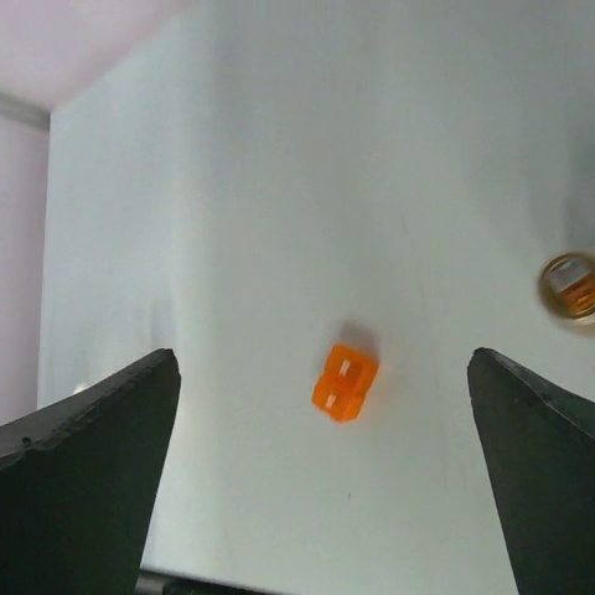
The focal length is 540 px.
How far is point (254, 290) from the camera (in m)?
0.564
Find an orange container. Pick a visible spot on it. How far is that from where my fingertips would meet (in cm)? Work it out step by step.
Where the fingertips would meet: pixel (323, 361), depth ≈ 14.9 cm
Orange container: pixel (352, 368), depth ≈ 44.8 cm
Forward = object depth − fingertip depth = 44.8 − 14.9 = 29.9 cm
Right of the fingertips ≈ 2.3 cm
Down from the fingertips ≈ 4.1 cm
Straight-line distance = √(forward² + right² + down²) = √(29.9² + 2.3² + 4.1²) = 30.3 cm
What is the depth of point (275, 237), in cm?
55.4
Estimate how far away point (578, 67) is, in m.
0.389
